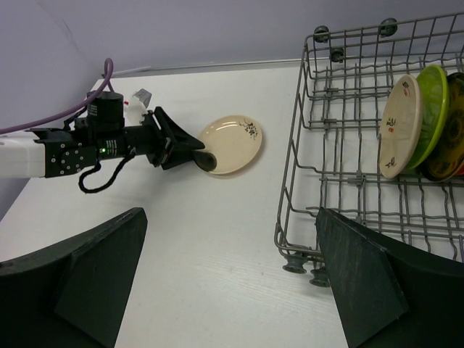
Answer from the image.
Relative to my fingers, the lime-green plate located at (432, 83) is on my right.
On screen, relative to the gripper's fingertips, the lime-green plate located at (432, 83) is higher.
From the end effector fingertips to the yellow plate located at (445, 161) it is 37 cm.
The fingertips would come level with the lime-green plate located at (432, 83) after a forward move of 26 cm.
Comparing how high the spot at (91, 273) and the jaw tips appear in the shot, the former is lower.
